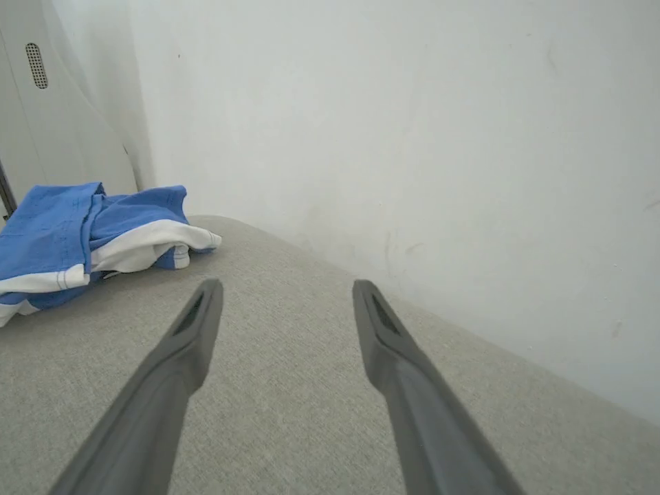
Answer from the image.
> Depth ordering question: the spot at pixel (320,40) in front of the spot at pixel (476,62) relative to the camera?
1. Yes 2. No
2.
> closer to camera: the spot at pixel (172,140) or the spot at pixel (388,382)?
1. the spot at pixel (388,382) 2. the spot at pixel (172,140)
1.
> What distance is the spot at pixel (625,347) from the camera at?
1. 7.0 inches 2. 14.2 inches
2.
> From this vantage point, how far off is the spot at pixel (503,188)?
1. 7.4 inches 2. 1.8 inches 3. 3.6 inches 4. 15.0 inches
4.
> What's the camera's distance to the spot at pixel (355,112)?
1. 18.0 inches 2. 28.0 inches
1.
